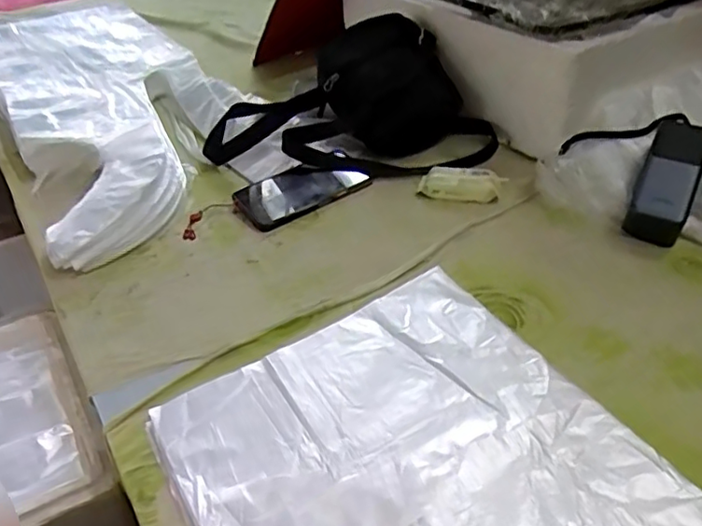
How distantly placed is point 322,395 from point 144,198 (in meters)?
0.356

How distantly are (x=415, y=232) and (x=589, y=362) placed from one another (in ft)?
0.763

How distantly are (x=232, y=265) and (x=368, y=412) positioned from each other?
0.253 m

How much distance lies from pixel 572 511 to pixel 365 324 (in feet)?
0.753

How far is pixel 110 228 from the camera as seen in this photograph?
676mm

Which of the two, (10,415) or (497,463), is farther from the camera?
(10,415)

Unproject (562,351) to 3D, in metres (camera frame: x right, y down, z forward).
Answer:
(0.185, 0.077, 0.539)

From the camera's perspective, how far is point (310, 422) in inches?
19.03

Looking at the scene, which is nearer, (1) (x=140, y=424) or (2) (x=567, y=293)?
(1) (x=140, y=424)

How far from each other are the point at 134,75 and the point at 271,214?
0.486 m

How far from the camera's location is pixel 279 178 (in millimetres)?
756

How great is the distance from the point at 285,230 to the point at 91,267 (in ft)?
0.720

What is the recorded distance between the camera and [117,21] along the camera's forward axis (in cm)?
124.1

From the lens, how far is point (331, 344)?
0.548 m

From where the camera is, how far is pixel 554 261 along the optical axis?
24.48 inches

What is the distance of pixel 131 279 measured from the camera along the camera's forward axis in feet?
2.134

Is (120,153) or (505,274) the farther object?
(120,153)

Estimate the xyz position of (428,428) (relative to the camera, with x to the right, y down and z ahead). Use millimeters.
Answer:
(60, 128, 469)

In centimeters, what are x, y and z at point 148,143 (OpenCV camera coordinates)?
(-26.4, -15.7, 78.2)

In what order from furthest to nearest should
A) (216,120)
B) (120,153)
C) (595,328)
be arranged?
(216,120) > (120,153) > (595,328)

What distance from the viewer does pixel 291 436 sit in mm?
473

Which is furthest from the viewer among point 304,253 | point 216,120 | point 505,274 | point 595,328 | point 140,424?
point 216,120

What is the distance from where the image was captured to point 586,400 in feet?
1.598
